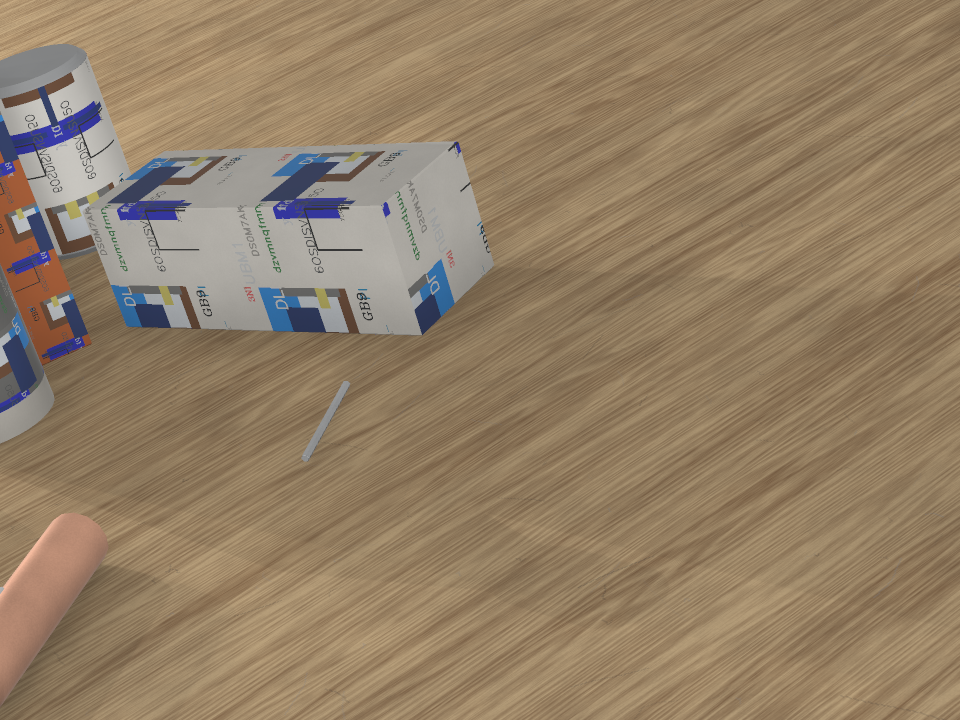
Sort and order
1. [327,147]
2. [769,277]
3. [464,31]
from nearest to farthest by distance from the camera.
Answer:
1. [769,277]
2. [327,147]
3. [464,31]

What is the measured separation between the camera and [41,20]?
1752mm

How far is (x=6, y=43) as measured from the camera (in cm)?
171.6

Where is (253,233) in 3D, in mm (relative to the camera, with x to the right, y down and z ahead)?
(-112, -62, 1026)

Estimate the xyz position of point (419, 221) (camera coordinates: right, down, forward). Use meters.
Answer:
(-0.029, -0.067, 0.999)

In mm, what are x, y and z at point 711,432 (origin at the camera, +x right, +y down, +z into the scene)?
(95, 30, 850)

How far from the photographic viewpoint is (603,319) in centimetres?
96.8

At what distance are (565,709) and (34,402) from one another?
16.53 inches

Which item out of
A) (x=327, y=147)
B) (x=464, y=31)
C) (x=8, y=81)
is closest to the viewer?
(x=327, y=147)

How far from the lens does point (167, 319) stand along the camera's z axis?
43.00 inches

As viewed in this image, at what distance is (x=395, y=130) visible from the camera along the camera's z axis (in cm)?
127.5

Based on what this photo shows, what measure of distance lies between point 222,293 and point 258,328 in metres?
0.026

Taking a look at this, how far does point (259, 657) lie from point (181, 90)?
2.468 feet

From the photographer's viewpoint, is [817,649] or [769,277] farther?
[769,277]

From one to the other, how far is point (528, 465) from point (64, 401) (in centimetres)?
29.5

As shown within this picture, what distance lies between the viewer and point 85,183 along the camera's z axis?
1208mm

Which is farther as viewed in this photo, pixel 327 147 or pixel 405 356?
pixel 327 147

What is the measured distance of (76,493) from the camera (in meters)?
0.955

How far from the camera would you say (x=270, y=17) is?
157.3cm

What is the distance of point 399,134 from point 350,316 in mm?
271

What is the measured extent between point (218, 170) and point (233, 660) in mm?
359

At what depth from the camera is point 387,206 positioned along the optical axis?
38.47 inches
